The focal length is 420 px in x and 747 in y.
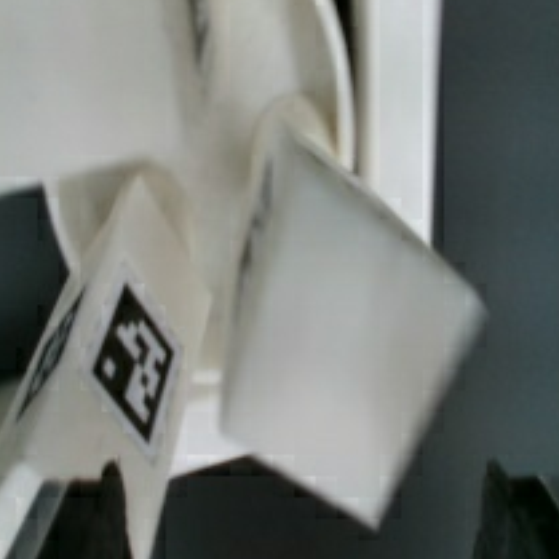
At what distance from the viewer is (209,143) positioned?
0.505 feet

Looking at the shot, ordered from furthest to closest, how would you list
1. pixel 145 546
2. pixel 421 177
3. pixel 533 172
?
pixel 533 172
pixel 421 177
pixel 145 546

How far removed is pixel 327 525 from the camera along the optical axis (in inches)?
9.59

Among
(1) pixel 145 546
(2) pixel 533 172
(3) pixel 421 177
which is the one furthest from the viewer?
(2) pixel 533 172

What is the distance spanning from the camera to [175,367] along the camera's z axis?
0.131 m

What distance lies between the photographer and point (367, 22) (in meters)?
0.123

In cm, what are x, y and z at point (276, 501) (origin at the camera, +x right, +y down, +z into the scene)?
(-0.1, 7.0, 23.5)

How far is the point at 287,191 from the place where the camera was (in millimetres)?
77

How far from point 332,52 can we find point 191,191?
0.061 metres

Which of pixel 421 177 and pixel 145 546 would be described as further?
pixel 421 177

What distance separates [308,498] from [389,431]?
15.0cm

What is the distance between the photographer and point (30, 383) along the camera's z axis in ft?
0.363

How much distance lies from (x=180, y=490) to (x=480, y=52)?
184 millimetres

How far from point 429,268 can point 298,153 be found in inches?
1.13

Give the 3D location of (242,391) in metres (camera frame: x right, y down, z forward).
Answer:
(-0.008, 0.014, 0.090)

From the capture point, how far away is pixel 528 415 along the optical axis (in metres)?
0.220

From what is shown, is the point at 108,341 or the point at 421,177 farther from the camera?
the point at 421,177

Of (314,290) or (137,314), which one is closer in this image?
(314,290)

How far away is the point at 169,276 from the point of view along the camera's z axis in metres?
0.136

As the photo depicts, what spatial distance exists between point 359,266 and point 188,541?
196 millimetres

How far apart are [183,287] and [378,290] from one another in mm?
77

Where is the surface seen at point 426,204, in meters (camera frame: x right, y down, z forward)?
(0.049, -0.014, 0.141)

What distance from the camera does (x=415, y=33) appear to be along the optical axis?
0.121 metres
